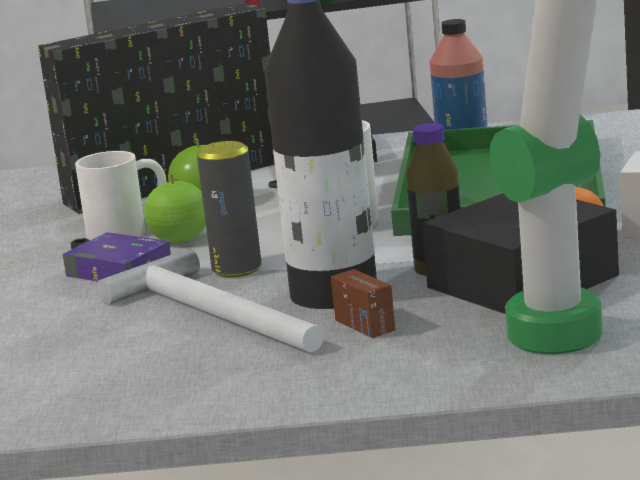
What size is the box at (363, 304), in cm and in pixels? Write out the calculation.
Physical size ≈ 6.1 cm
Edges: (360, 272), (366, 335)
Size in the image = sqrt((366 - 360)^2 + (335 - 272)^2) = 63 px
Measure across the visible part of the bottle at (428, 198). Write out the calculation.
Physical size ≈ 5.1 cm
Edges: (408, 201), (459, 196)
Size in the image = sqrt((459 - 408)^2 + (201 - 196)^2) = 51 px
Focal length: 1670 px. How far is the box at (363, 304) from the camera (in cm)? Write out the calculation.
Distance from the camera = focal length * physical size / size in the image = 1670 * 6.1 / 63 = 161.7 cm
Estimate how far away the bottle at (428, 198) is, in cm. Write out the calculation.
Distance from the camera = focal length * physical size / size in the image = 1670 * 5.1 / 51 = 167.0 cm
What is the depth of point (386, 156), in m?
2.086
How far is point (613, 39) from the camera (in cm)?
530.2
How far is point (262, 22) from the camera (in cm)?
204.2
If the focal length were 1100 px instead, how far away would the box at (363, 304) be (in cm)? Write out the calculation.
Distance from the camera = focal length * physical size / size in the image = 1100 * 6.1 / 63 = 106.5 cm
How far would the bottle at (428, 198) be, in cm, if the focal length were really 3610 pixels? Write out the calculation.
Distance from the camera = focal length * physical size / size in the image = 3610 * 5.1 / 51 = 361.0 cm
